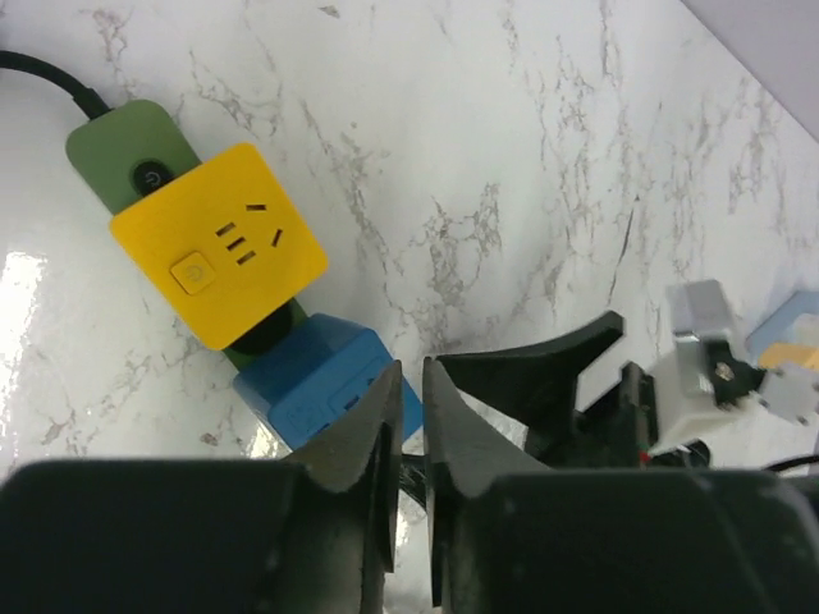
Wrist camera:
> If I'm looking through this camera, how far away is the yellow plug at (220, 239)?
184 mm
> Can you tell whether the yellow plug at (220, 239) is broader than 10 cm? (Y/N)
N
